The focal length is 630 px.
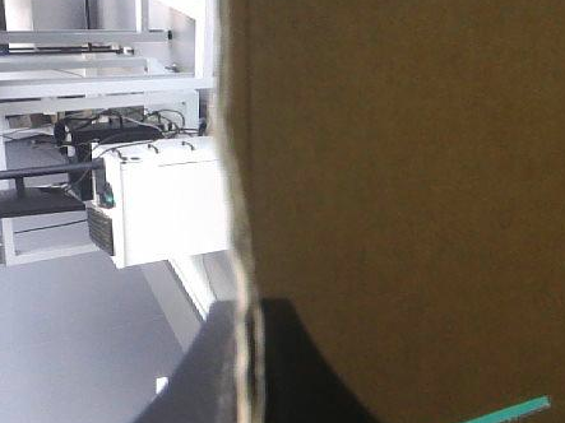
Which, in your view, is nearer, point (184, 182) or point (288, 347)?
point (288, 347)

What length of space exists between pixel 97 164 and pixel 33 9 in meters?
2.936

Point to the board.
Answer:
(447, 159)

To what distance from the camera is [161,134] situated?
11.399 ft

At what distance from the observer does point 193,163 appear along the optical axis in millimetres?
2857

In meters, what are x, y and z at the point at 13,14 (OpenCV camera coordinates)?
(-2.254, -1.654, 5.138)

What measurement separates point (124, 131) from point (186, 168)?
2.469ft

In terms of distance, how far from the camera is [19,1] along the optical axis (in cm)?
515.4

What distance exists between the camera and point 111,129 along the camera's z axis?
3.405 m

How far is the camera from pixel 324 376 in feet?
0.294

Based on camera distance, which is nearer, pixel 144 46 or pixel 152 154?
pixel 152 154

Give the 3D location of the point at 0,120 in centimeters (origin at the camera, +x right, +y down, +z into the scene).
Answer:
(-133.0, -43.1, 291.3)

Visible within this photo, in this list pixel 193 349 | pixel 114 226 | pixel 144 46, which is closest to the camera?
pixel 193 349

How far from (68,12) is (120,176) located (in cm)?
320.3

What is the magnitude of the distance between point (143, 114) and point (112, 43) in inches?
40.86

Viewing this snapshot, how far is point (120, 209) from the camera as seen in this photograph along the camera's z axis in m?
2.785

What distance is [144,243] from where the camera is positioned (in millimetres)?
2860

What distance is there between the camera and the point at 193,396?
84mm
